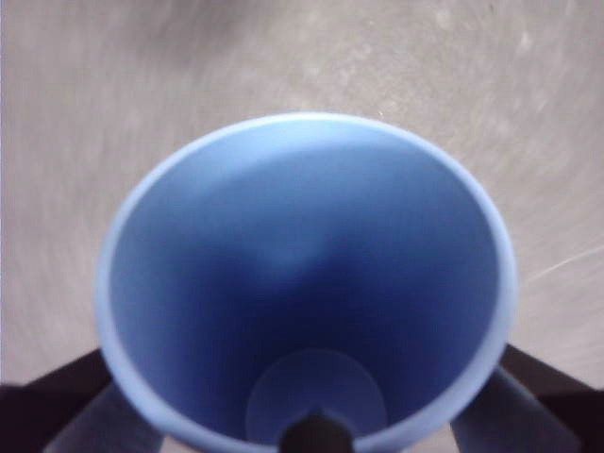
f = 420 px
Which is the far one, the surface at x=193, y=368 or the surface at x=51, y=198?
the surface at x=51, y=198
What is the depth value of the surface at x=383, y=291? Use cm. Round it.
~12cm
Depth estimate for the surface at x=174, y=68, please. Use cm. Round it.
~20cm
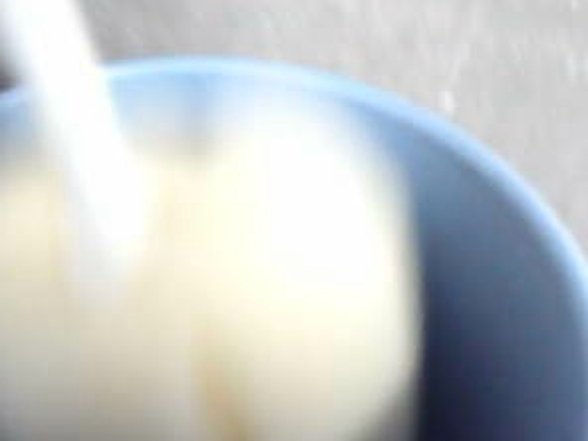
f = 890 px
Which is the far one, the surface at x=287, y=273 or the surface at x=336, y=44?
the surface at x=336, y=44
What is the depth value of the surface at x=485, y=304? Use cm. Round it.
~9cm
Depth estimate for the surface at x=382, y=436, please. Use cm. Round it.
~9cm
